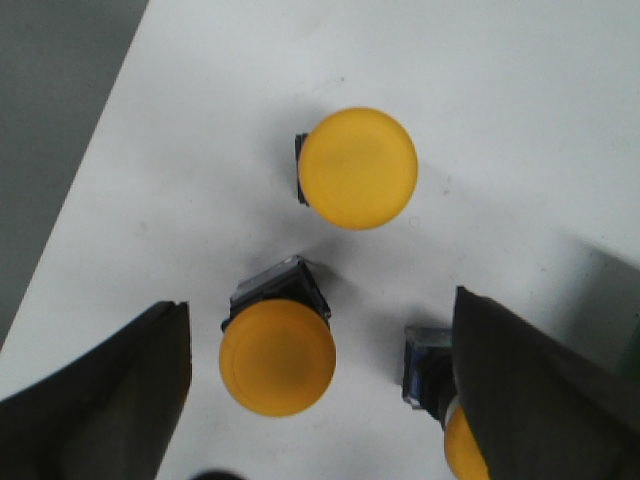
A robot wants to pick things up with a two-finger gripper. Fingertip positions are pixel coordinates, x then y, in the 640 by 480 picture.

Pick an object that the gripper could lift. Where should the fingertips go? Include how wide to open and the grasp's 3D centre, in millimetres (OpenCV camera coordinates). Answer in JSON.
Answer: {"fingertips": [[197, 330], [356, 331]], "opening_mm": 62, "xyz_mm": [-17, 44, 191]}

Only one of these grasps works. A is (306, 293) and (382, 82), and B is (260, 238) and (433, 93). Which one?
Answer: B

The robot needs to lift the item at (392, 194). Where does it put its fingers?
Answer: [[345, 247], [349, 85]]

